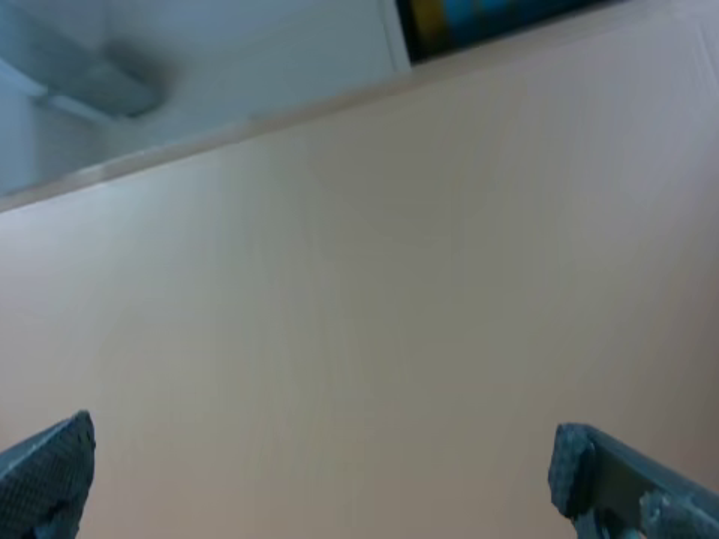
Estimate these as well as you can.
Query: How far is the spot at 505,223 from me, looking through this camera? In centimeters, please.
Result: 55.7 cm
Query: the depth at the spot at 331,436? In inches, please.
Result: 23.9 in
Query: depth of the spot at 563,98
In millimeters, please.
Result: 543 mm
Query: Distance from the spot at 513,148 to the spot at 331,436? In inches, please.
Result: 15.9 in
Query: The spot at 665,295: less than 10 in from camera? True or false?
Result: False
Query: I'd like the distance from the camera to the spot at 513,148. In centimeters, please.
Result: 55.7 cm
